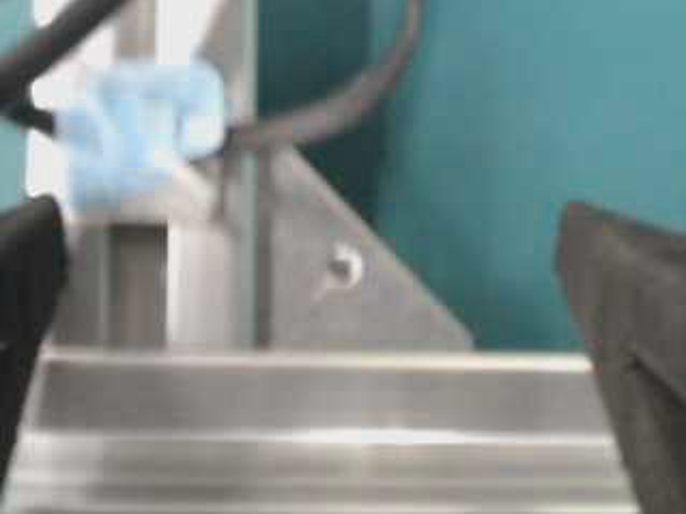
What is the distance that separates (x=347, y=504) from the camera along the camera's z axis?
17.3 cm

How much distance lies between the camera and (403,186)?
214 mm

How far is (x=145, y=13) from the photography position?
186 mm

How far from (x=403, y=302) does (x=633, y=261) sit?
58mm

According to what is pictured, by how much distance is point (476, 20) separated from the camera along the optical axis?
0.223 meters

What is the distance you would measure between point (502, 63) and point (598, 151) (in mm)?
21

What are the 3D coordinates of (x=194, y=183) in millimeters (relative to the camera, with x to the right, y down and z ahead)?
(-18, -9, 173)

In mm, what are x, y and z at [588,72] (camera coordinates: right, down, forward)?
(39, -30, 224)

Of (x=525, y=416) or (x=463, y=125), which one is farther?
(x=463, y=125)

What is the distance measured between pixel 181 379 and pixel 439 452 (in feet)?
0.110

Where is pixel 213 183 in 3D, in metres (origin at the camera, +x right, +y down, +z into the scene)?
(-0.016, -0.009, 0.175)

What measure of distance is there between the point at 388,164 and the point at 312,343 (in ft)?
0.147

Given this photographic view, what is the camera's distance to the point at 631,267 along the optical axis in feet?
0.423

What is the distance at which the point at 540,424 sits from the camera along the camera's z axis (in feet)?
0.587

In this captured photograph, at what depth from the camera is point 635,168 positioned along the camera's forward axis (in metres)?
0.221

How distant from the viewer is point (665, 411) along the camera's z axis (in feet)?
0.429

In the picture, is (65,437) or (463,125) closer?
(65,437)

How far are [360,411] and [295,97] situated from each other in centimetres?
6.0

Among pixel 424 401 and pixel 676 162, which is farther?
pixel 676 162

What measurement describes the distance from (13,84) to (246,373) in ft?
0.170

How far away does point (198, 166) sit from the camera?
17.4cm
